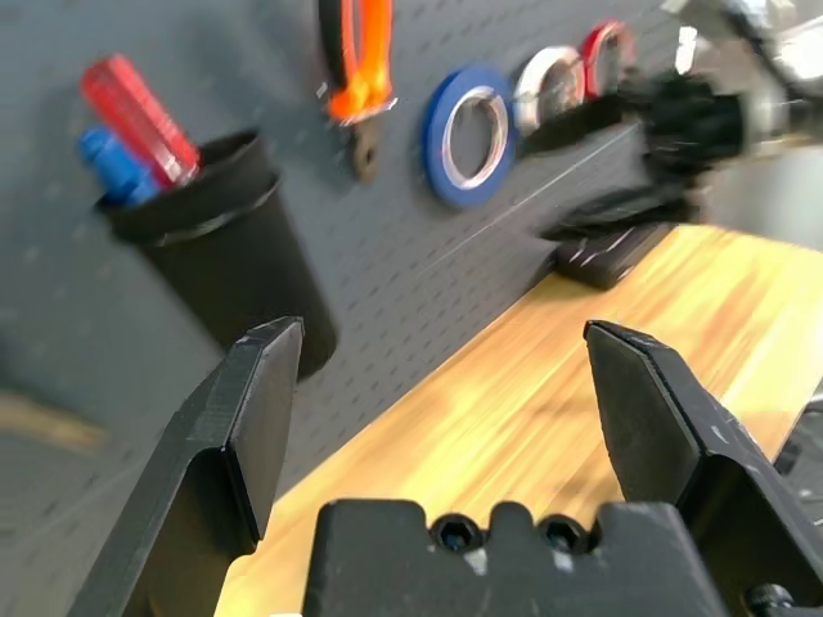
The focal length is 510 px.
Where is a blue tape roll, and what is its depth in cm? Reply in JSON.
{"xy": [470, 77], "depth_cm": 41.7}
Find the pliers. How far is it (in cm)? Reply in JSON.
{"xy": [361, 84], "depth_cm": 31.9}
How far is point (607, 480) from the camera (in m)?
0.407
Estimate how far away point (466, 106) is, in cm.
42.8
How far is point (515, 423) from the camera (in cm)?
47.0
